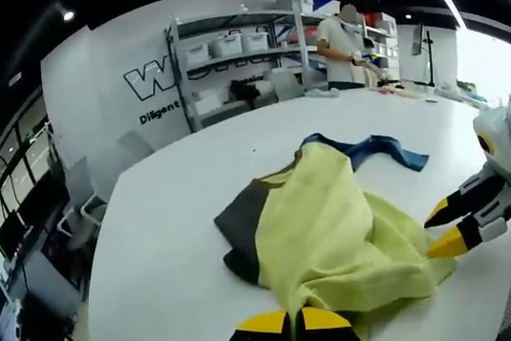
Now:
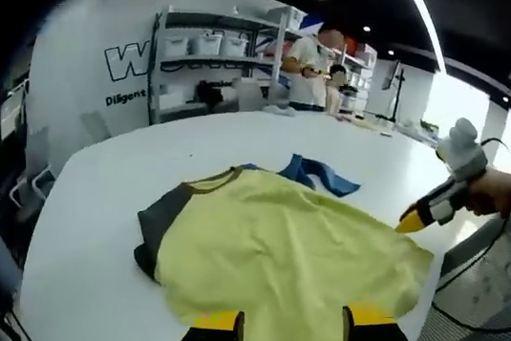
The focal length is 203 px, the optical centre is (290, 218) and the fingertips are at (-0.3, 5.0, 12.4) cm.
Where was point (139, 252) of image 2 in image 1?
[231, 259]
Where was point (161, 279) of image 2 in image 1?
[269, 282]
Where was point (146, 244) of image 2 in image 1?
[237, 249]
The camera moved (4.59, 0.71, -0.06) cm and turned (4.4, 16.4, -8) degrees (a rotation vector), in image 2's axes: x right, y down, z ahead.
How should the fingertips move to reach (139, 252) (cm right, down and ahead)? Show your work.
Match in image 1: (231, 259)
Lens distortion: too large to triangulate
Depth: about 20.1 cm
Right of the camera: about -19.0 cm
Down from the camera: about 4.3 cm
From the fingertips = (right, down, depth) - fingertips = (-19.0, 4.3, 20.1) - (-0.3, 5.0, 12.4) = (-18.7, -0.7, 7.7) cm
Between the fingers? no
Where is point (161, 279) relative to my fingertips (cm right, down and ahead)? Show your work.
Match in image 1: (269, 282)
Lens distortion: too large to triangulate
Depth: about 18.3 cm
Right of the camera: about -14.2 cm
Down from the camera: about 6.7 cm
From the fingertips = (right, down, depth) - fingertips = (-14.2, 6.7, 18.3) - (-0.3, 5.0, 12.4) = (-13.9, 1.7, 5.9) cm
Between the fingers? no
